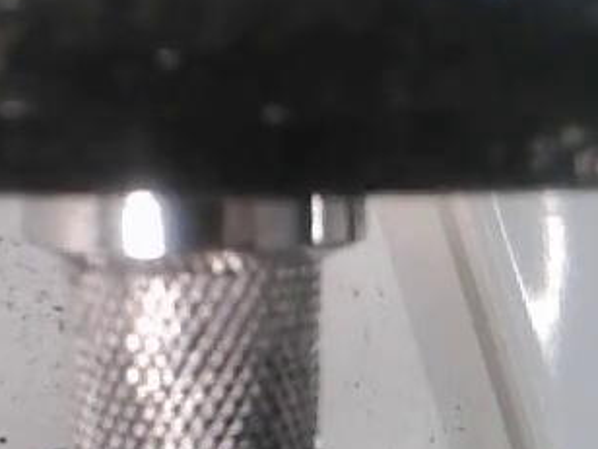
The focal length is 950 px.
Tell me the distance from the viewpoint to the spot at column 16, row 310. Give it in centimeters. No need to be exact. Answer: about 16 cm
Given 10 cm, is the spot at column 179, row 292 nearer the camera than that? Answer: yes
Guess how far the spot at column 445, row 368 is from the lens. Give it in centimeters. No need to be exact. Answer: about 22 cm
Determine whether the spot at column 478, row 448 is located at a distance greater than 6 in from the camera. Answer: yes
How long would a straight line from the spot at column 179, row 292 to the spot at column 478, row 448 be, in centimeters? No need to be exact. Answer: about 15 cm
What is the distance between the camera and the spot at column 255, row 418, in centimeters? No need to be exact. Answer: about 8 cm
